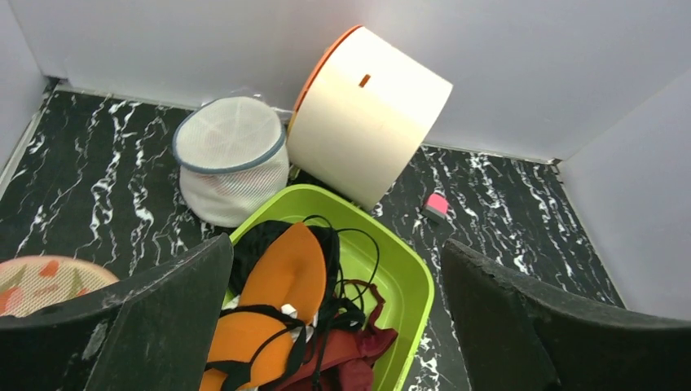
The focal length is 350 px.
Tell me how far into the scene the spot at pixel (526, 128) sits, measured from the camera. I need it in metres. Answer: 0.826 metres
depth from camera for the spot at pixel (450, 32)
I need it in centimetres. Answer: 60.8 centimetres
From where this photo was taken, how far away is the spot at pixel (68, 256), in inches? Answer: 18.1 inches
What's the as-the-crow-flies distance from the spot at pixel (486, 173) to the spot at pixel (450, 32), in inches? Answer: 13.8 inches
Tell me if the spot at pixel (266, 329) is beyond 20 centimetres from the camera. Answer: yes
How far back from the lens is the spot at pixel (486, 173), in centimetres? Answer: 82.3 centimetres
